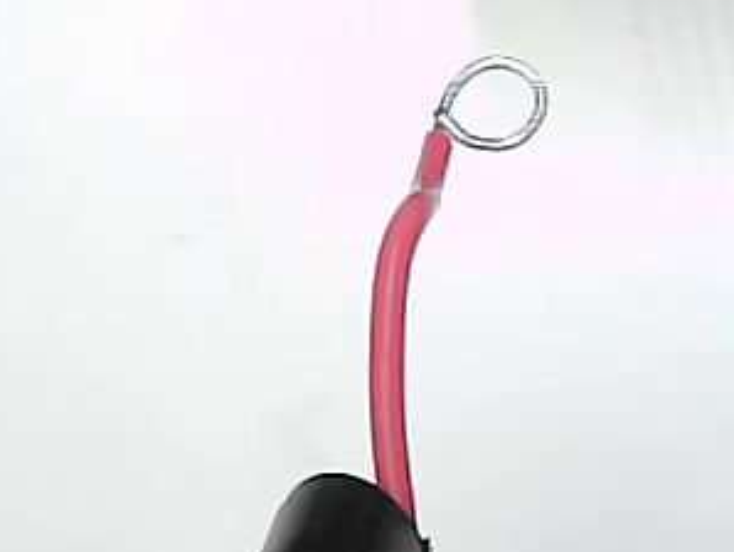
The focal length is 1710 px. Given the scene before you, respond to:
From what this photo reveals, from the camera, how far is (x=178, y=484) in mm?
292

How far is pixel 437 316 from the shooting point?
0.970 ft

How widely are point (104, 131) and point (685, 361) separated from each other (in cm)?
11.9

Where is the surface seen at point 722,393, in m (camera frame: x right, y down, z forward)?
(0.059, 0.020, 0.280)

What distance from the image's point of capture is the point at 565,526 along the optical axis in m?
0.28

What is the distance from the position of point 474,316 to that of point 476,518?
0.119ft

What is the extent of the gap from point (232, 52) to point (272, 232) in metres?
0.04

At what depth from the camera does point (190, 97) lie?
323mm

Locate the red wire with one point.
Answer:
(390, 353)

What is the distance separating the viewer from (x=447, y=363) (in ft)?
0.96

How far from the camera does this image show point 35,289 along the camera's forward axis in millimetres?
313

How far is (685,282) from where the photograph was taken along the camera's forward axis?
28.9cm

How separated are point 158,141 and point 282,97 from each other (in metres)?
0.03

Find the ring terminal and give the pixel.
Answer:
(496, 104)

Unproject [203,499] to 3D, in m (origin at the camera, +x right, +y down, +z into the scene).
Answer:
(-0.029, 0.039, 0.290)

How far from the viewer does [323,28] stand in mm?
323
